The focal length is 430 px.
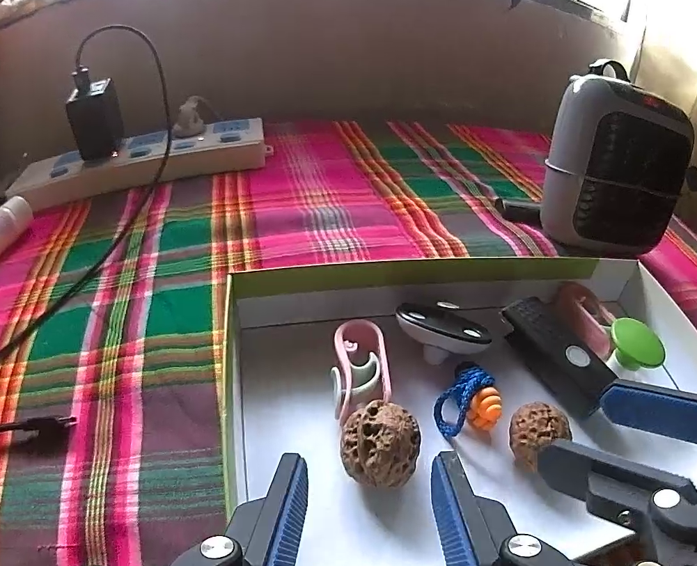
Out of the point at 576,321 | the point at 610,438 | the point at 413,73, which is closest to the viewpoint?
the point at 610,438

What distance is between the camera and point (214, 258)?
0.839 feet

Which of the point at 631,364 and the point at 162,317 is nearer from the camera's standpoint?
the point at 631,364

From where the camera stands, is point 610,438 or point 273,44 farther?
point 273,44

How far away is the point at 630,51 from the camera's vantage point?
0.52 m

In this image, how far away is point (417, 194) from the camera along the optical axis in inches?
13.37

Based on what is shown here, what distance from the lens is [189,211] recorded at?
301 mm

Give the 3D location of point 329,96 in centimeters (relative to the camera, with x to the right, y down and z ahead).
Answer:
(-2.5, -23.4, 50.1)

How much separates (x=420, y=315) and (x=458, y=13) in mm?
478

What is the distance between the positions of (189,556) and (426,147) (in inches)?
16.94

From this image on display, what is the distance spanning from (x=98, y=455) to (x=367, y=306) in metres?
0.14

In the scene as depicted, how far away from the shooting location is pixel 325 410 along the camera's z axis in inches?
6.80

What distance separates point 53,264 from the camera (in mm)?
254

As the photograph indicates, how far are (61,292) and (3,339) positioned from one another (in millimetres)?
50

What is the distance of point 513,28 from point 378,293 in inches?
20.19

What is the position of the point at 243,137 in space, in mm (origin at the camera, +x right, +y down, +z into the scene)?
(-92, -131, 358)

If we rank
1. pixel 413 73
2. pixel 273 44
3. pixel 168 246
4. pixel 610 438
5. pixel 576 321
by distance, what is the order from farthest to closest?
pixel 413 73 → pixel 273 44 → pixel 168 246 → pixel 576 321 → pixel 610 438

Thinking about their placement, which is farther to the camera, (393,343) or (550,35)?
(550,35)

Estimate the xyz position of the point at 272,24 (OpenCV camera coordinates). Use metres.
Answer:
(-0.090, -0.307, 0.435)

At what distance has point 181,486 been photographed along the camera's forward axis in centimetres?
14.3

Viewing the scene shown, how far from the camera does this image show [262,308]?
0.661 ft

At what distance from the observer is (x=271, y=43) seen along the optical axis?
44.7cm

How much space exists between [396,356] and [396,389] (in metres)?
0.02
